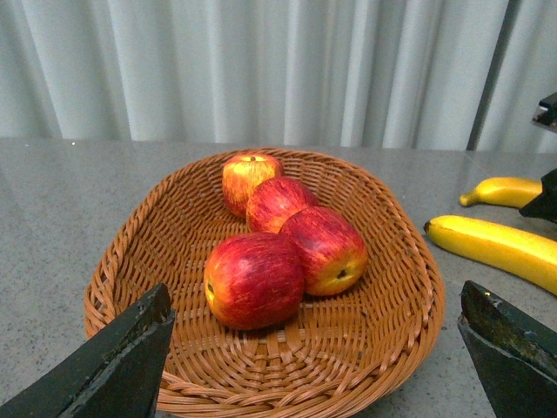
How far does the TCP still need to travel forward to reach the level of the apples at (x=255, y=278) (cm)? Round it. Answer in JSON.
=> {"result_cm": 10}
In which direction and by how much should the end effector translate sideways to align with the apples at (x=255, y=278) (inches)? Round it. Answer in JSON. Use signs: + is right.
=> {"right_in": -1}
